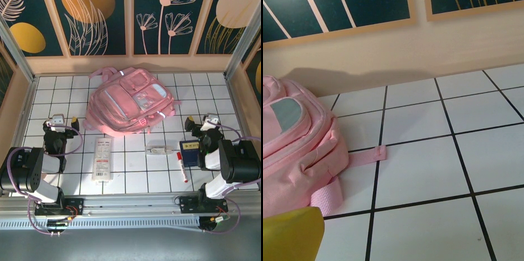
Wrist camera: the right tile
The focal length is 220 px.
Question: From the tips of the fingers, how far is it to the backpack located at <285, 144>?
Answer: About 20.2 centimeters.

